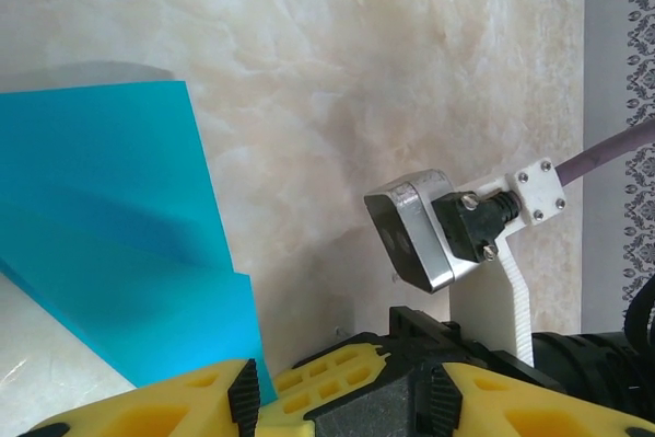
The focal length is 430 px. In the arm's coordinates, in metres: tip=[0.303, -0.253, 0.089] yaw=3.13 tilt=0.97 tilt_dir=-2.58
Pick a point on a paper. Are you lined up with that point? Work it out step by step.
Paper: at (113, 240)
Going straight down, the gripper lands at: (181, 332)
Gap right in the picture: about -0.019 m
Gap up in the picture: about 0.029 m
Picture right, in the arm's axes = (cos(yaw), sin(yaw)) = (cos(3.13), sin(3.13)) = (-1.000, 0.012)
Picture up, in the arm's axes = (-sin(yaw), cos(yaw)) = (-0.012, -1.000)
Move = gap right * picture right + gap up * picture up = -0.019 * (-1.000, 0.012) + 0.029 * (-0.012, -1.000) = (0.019, -0.029) m
Goal = tip + move = (0.303, -0.253) + (0.019, -0.029) = (0.322, -0.282) m
Distance to move = sqrt(0.019^2 + (-0.029)^2) = 0.035 m
Lined up (within 0.02 m)? 0.035 >= 0.02, so no
